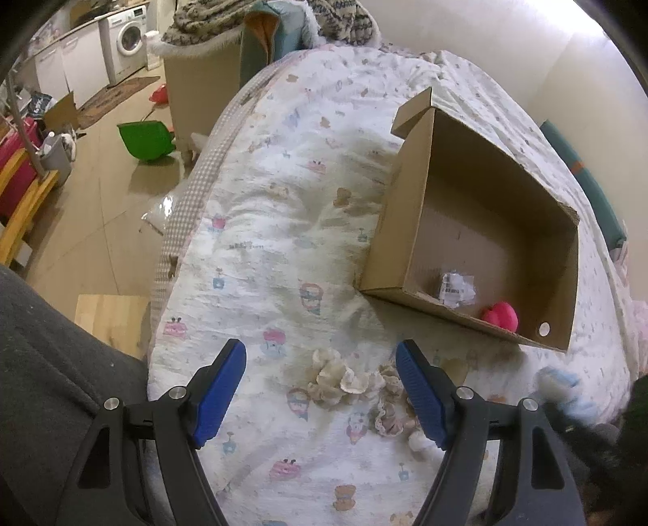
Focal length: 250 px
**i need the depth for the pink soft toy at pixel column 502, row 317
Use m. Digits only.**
0.246

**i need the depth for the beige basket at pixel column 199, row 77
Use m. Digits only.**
0.479

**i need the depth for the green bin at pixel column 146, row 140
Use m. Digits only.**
0.717

